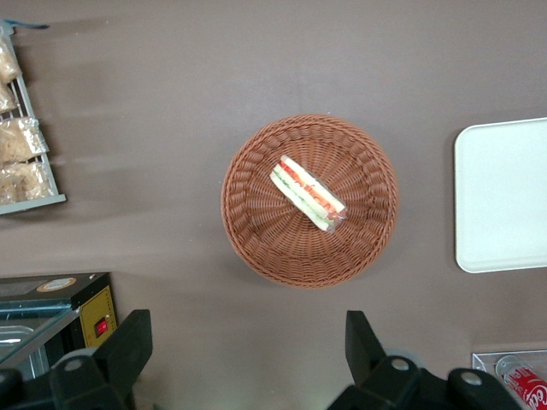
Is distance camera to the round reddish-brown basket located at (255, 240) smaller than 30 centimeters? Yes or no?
No.
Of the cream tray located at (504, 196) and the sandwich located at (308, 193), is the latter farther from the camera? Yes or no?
No.
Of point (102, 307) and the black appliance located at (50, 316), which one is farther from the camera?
Point (102, 307).
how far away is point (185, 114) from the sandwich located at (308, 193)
0.265 meters.
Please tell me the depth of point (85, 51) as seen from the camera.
0.573 meters.
